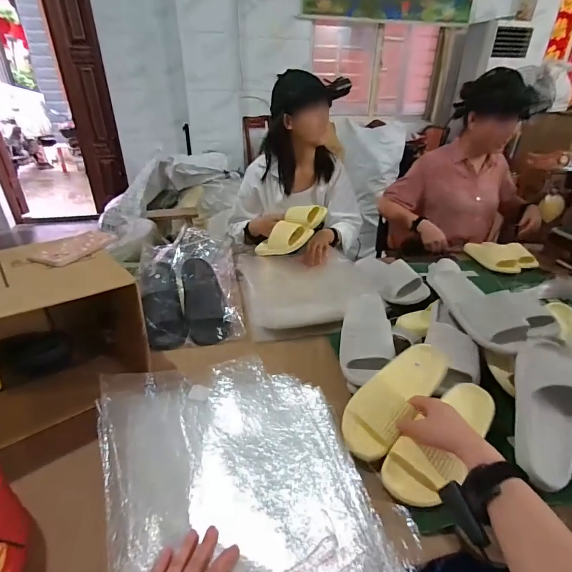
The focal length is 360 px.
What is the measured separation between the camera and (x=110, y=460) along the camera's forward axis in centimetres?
51.4

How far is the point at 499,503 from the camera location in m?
0.404

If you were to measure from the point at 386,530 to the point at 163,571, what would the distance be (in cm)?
29.8

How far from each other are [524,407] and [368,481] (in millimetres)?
303

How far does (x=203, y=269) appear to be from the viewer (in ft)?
3.313

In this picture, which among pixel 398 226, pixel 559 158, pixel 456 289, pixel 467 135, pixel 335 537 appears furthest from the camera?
pixel 559 158

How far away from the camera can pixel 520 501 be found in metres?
0.394

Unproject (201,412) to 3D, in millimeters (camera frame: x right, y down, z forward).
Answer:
(-154, 231, 643)

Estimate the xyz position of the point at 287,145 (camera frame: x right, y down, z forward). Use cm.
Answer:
(0.5, -49.7, 130.1)

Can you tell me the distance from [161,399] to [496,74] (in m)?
1.550

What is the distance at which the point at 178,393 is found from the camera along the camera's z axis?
0.661m

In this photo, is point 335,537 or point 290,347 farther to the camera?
point 290,347

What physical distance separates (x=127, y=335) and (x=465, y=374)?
675mm

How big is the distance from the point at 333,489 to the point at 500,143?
4.894ft

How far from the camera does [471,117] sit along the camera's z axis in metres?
1.441

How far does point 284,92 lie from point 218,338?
0.882 meters

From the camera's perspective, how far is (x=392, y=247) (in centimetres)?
190.1

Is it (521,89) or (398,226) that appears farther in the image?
(398,226)

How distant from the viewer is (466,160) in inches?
58.32

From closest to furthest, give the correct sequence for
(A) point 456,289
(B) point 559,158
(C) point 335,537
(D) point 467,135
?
(C) point 335,537 → (A) point 456,289 → (D) point 467,135 → (B) point 559,158

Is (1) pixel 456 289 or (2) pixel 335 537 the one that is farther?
(1) pixel 456 289

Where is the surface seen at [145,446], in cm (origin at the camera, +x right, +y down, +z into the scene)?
(-22.6, 25.9, 56.6)

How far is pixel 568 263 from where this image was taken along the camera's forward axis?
1482 mm
